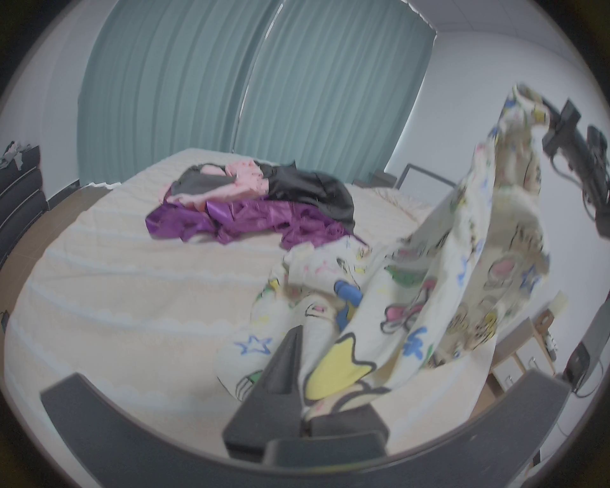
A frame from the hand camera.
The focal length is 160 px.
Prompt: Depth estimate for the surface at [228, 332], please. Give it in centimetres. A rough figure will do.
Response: Around 16 centimeters.

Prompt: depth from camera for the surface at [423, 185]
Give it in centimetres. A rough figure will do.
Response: About 135 centimeters from the camera.

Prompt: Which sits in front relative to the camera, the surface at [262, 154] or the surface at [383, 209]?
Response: It looks like the surface at [383, 209] is nearer.

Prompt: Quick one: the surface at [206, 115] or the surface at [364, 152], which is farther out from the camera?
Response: That would be the surface at [364, 152].

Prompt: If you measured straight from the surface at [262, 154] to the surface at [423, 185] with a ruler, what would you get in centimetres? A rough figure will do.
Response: The distance is about 155 centimeters.

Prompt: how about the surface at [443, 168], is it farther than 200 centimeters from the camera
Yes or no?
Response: No

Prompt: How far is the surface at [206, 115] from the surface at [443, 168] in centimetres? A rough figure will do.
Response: The distance is about 210 centimeters.

